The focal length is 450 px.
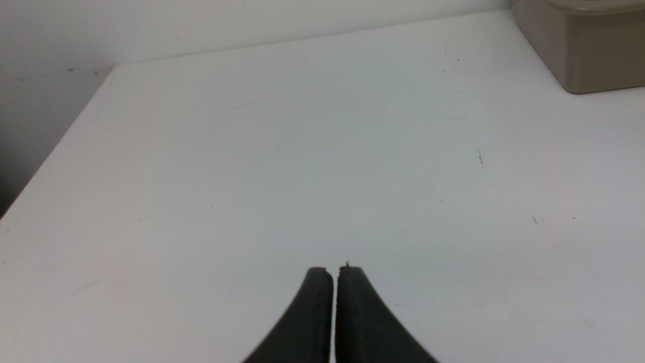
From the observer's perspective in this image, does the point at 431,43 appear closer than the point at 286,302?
No

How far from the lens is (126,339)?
10.59 inches

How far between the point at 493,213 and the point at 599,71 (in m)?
0.17

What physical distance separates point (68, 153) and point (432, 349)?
370mm

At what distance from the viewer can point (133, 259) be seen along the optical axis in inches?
12.43

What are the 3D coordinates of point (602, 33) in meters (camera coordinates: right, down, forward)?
(0.212, -0.117, 0.347)

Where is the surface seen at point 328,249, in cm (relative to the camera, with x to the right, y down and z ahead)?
(0.3, 4.1, 29.8)

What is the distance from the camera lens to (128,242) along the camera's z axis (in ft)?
1.08

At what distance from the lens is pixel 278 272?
0.948 feet

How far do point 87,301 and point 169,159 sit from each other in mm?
143

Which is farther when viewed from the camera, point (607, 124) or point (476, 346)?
point (607, 124)

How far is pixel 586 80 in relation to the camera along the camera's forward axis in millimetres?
387

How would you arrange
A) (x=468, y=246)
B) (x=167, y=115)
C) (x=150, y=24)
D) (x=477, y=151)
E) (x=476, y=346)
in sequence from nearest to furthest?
(x=476, y=346), (x=468, y=246), (x=477, y=151), (x=167, y=115), (x=150, y=24)

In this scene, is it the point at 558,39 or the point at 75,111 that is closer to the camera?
the point at 558,39

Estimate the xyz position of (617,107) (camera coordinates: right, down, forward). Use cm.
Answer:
(24.3, -6.6, 37.8)

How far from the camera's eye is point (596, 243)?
0.28m

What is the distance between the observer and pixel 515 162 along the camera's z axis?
1.119 ft

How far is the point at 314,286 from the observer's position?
10.3 cm

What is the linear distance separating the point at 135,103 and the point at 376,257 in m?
0.33

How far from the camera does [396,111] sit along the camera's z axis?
409 mm

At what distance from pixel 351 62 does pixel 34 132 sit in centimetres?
47.7

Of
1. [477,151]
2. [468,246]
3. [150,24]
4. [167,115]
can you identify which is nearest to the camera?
[468,246]

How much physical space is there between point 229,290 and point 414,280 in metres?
0.11
